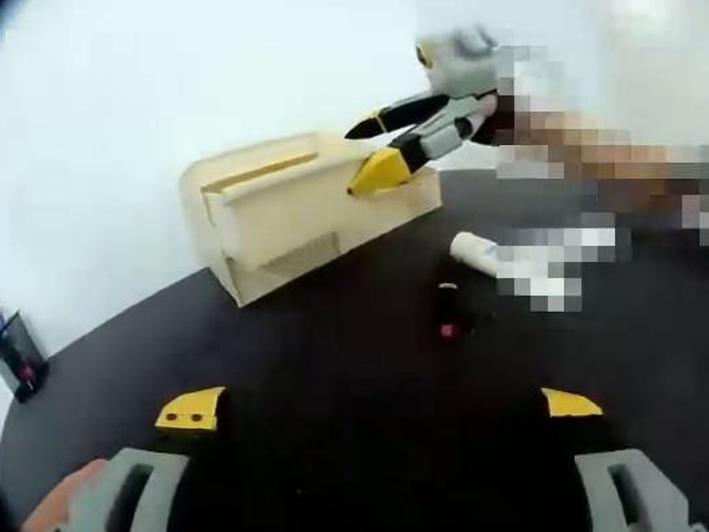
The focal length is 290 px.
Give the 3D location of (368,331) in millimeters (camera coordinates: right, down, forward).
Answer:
(10, 46, 199)

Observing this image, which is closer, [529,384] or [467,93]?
[529,384]

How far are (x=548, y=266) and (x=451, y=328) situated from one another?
0.400 ft

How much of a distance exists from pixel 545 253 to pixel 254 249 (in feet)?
0.87

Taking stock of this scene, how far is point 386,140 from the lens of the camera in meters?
0.65

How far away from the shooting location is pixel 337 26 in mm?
470

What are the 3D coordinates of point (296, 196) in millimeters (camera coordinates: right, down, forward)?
(-42, -49, 196)

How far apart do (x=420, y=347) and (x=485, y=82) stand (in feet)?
0.72

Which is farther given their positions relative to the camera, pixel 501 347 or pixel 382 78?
pixel 382 78

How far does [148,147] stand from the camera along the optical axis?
31.8 centimetres

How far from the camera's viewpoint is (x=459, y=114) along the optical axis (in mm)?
194

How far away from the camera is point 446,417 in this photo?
0.12 metres

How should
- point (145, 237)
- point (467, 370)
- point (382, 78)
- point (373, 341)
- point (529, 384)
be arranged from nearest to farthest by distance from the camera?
1. point (529, 384)
2. point (467, 370)
3. point (373, 341)
4. point (145, 237)
5. point (382, 78)

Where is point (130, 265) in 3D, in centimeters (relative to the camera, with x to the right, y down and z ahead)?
(-34.6, -0.2, 33.8)

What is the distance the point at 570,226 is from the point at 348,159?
0.949 feet

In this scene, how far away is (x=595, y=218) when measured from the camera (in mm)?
288

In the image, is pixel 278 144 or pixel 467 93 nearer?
pixel 467 93

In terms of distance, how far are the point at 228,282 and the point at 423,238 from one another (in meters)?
0.23

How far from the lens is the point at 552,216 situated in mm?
320

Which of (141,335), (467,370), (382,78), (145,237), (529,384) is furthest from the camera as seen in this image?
(382,78)

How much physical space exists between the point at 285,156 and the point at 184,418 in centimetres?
24.7

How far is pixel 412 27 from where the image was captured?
24.46 inches

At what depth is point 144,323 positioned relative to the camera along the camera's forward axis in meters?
0.28
